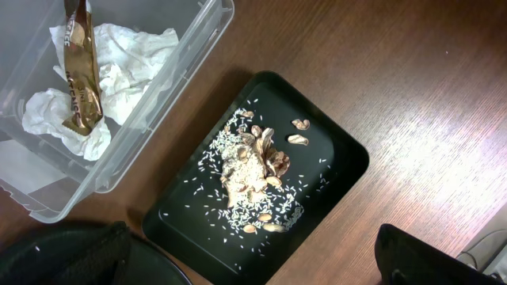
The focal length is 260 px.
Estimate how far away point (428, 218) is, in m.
0.383
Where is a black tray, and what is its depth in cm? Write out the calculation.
Position in the image: (177, 228)
Opposite edges: (193, 268), (319, 110)
Size in pixels = √((319 − 193)² + (268 − 110)²) = 202 px
Real size ≈ 27.8 cm
Depth = focal length × real size / size in pixels = 260 × 27.8 / 202 = 35.8 cm
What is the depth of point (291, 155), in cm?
36.1
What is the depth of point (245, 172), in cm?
35.6
